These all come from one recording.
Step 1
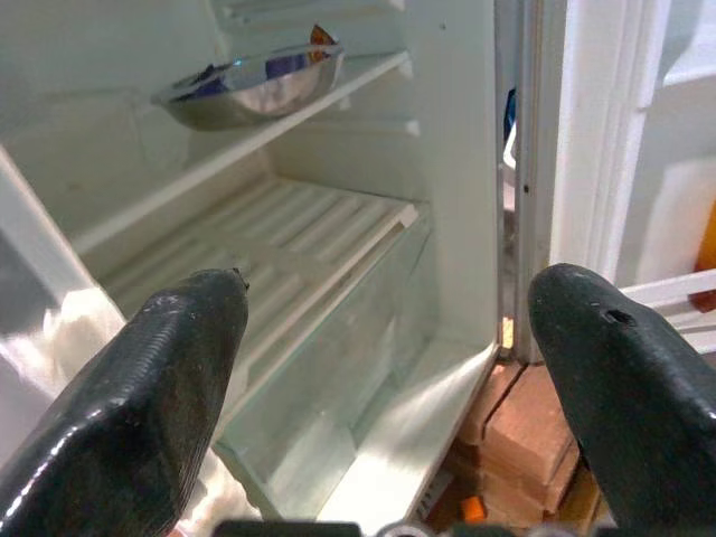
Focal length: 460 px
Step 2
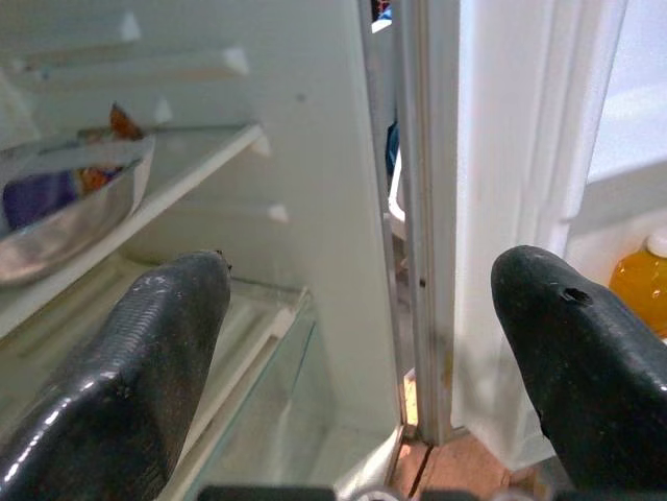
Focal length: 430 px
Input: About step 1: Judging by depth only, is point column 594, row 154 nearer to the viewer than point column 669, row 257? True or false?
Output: True
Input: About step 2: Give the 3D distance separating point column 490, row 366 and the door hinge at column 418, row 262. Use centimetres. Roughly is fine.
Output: 12
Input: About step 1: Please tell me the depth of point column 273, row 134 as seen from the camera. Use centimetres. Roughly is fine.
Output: 35
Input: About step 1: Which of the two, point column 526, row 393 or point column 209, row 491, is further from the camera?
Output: point column 526, row 393
